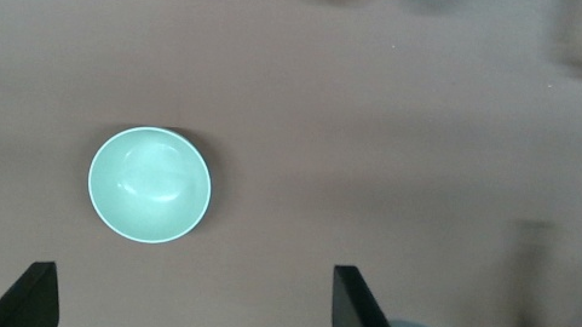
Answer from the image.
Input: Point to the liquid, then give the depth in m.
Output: not found
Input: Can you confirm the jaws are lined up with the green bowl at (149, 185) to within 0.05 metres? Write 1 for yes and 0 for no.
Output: 0
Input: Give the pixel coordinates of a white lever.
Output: not in view
